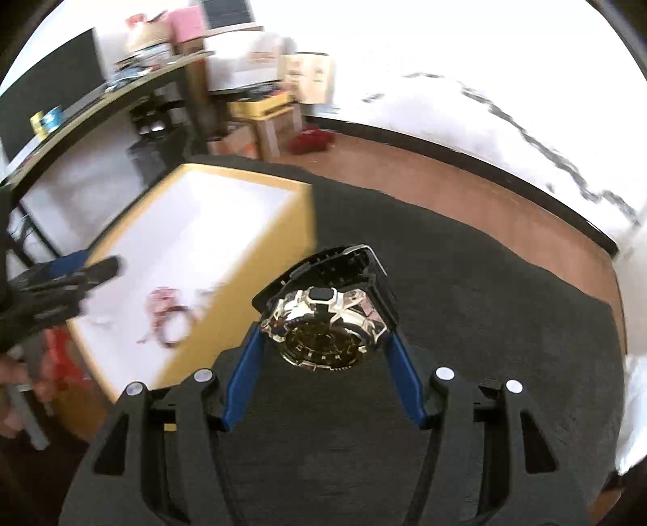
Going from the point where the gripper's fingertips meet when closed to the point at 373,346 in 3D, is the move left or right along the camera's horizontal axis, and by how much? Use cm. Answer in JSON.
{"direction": "right", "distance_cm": 1.8}

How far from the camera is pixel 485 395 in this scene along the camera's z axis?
63 mm

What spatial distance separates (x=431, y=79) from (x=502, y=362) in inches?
54.99

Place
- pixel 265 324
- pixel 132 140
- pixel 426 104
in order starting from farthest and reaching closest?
pixel 426 104, pixel 132 140, pixel 265 324

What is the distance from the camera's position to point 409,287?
1.034 feet

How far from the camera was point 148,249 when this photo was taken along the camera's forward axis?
1.089ft

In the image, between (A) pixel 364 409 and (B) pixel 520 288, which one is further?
(B) pixel 520 288

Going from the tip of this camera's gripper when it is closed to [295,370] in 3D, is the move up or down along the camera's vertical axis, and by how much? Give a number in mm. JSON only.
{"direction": "down", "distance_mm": 81}

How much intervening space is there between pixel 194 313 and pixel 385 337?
0.29 meters

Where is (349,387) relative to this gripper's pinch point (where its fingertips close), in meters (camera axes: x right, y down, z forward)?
(0.026, 0.095, 0.116)

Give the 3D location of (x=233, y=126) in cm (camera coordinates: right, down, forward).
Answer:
(-51.6, -77.8, 116.7)

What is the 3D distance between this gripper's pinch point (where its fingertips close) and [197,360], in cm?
13.2

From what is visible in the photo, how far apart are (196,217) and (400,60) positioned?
4.429 ft

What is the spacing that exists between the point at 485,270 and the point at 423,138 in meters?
1.28

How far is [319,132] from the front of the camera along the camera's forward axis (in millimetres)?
1370

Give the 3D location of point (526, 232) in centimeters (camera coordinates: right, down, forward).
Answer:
(104.2, -16.9, 96.2)

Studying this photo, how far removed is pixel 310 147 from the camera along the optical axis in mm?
1382

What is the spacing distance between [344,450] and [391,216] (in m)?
0.35

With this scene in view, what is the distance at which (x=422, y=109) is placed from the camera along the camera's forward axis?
1.14m

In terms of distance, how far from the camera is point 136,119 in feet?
2.45

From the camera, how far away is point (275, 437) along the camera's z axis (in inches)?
8.41

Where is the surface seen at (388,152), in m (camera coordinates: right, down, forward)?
(0.389, -0.697, 1.381)

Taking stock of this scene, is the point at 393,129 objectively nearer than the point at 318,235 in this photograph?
No

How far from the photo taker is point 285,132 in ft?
4.35

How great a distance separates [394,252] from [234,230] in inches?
10.08

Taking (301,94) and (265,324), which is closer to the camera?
(265,324)

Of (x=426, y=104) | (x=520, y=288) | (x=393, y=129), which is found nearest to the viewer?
(x=520, y=288)
